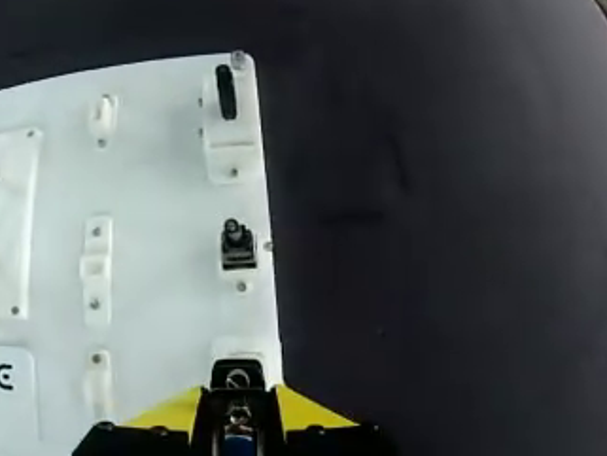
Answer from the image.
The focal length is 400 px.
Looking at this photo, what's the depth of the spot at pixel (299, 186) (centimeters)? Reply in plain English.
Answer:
Approximately 23 cm.
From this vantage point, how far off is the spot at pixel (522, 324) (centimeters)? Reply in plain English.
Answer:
Looks like 22 cm.
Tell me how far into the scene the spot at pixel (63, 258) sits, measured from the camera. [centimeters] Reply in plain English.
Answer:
Close to 19 cm.
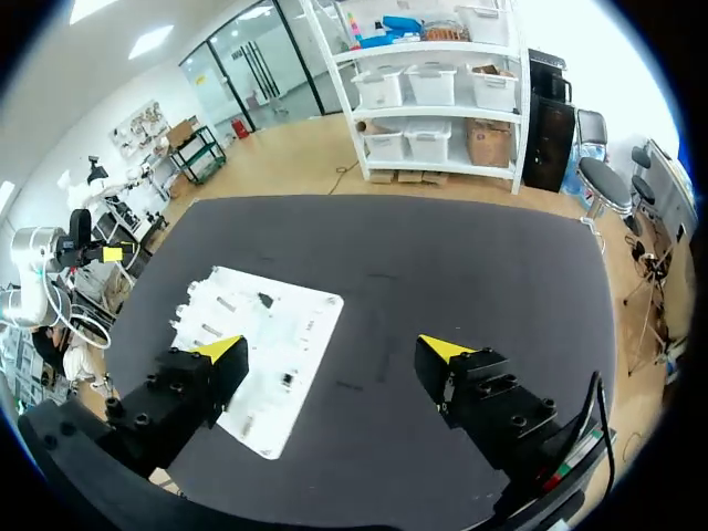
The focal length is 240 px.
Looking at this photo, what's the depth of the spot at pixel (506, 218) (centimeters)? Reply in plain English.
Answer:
Approximately 33 cm.
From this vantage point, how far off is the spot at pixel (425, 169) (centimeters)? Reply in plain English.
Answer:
Looks like 142 cm.
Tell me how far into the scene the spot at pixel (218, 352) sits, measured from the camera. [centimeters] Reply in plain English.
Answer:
Close to 8 cm.
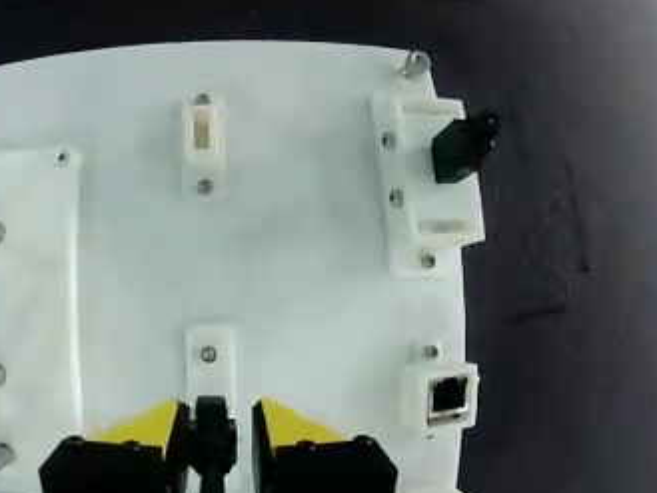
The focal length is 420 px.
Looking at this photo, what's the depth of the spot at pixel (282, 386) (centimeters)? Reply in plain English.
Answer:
Approximately 14 cm.
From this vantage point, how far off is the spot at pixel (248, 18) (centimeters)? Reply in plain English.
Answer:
Looks like 16 cm.
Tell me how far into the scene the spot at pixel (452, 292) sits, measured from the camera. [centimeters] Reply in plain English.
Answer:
Close to 15 cm.
